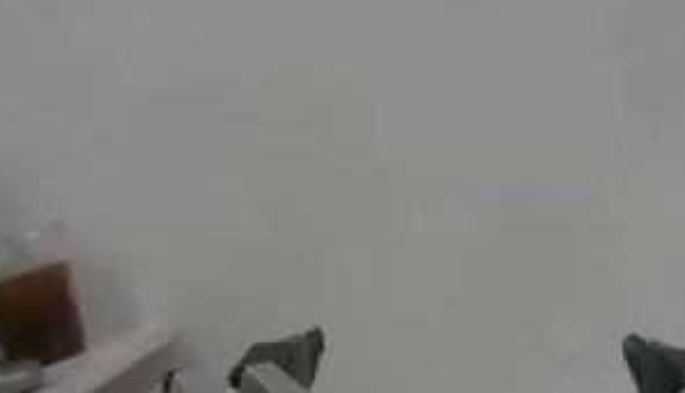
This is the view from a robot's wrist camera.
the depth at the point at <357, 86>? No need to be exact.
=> 67 cm.
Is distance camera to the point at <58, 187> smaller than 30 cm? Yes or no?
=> No.
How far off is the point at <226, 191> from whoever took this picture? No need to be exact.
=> 71 cm.
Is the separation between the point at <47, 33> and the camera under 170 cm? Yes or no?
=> Yes.
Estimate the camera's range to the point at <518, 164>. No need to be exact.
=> 64 cm.
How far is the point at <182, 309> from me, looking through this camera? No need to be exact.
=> 74 cm.
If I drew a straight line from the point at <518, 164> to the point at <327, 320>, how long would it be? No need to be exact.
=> 22 cm.
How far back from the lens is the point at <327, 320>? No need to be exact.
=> 70 cm.
